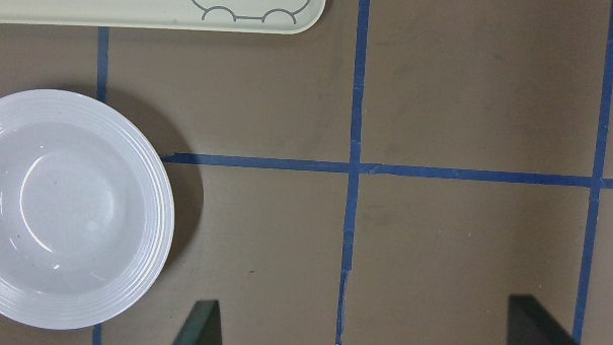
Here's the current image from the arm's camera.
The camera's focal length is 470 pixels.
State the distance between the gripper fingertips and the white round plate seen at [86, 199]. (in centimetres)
38.0
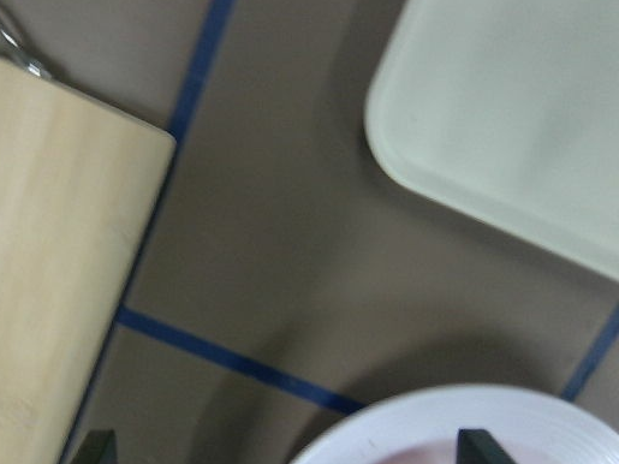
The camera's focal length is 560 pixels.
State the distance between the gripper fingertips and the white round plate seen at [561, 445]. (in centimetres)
20.5
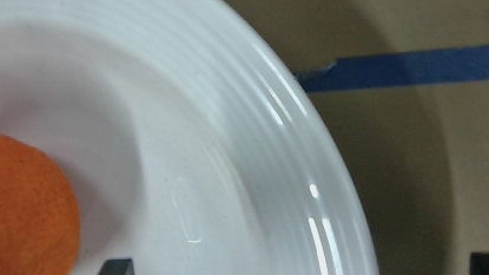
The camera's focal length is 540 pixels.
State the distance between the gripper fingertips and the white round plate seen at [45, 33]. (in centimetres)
10.9
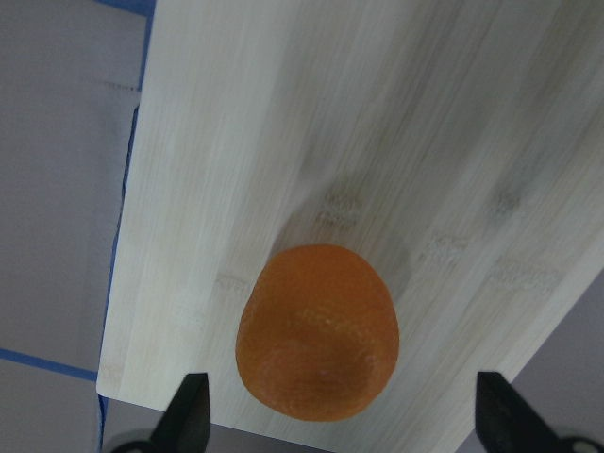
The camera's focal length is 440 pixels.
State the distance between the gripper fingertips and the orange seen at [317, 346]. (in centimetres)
1.6
